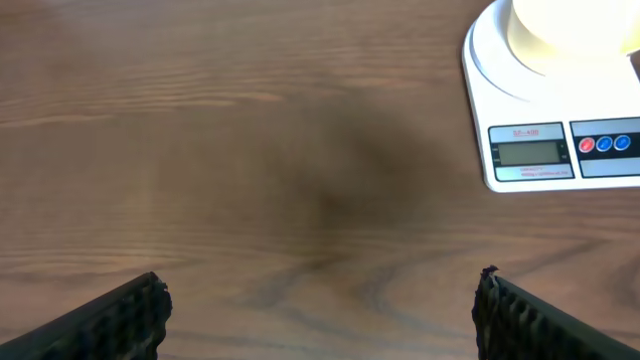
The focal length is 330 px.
Going straight from the white rounded-rectangular plastic scale at (530, 110) to the dark brown wood-grain worktop at (250, 150) covers 28.6 centimeters.
From where the picture was taken, the dark brown wood-grain worktop at (250, 150) is about 36.2 centimeters away.
Measured from the camera, the white rounded-rectangular plastic scale at (530, 110) is 30.8 centimeters away.
The range from the camera to the spot at pixel (303, 144) is 35.5 centimeters.
Of the spot at pixel (34, 116) and the spot at pixel (435, 148), the more remote from the camera is the spot at pixel (34, 116).
